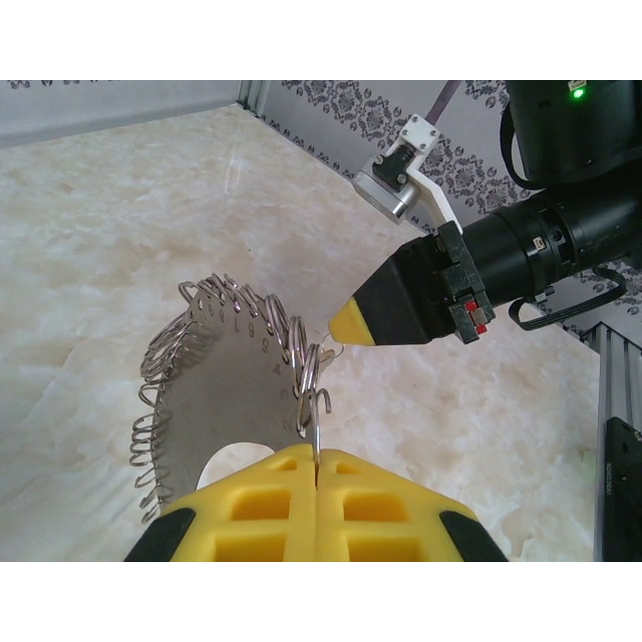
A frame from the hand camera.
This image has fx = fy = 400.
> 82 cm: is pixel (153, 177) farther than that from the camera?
No
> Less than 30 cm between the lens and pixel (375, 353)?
No
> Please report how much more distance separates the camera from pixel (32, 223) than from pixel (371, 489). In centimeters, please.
The additional distance from the camera to pixel (32, 223), beyond pixel (371, 489), is 29.5 cm.
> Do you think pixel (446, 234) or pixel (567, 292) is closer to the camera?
Comparing pixel (446, 234) and pixel (567, 292), the smaller distance from the camera belongs to pixel (446, 234).
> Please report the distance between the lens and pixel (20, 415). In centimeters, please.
The camera is separated from pixel (20, 415) by 26.3 cm.
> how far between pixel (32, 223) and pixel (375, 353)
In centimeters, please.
The distance from pixel (32, 223) to pixel (375, 353) is 35.5 cm.
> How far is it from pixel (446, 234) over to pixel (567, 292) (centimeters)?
A straight line from pixel (446, 234) to pixel (567, 292) would be 53.4 cm long.
